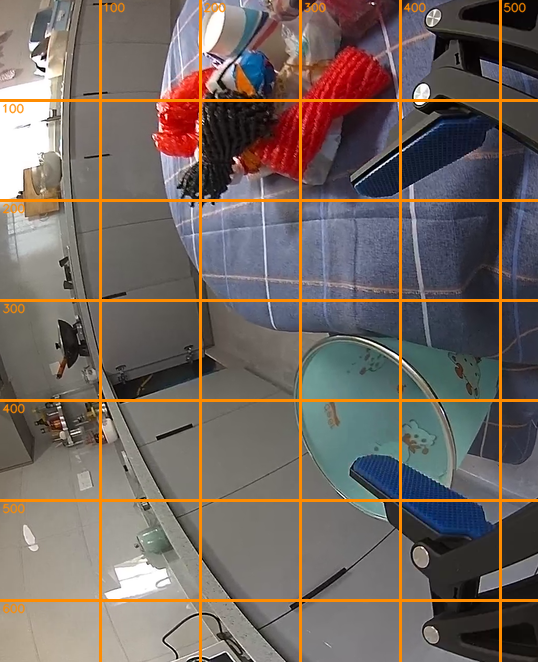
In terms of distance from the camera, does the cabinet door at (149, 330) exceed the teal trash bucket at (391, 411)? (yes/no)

yes

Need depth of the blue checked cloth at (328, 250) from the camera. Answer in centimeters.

26 centimetres

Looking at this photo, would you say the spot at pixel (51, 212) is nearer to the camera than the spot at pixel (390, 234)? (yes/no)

no

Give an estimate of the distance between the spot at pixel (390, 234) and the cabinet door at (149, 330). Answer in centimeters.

181 centimetres

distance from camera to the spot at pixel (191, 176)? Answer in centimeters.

23 centimetres

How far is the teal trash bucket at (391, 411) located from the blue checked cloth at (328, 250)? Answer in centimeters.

31 centimetres

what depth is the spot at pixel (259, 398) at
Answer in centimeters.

135 centimetres

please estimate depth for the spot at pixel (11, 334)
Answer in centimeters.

176 centimetres

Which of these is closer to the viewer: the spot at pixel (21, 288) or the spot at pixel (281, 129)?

the spot at pixel (281, 129)

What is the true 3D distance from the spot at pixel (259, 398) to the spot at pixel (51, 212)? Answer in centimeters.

190 centimetres

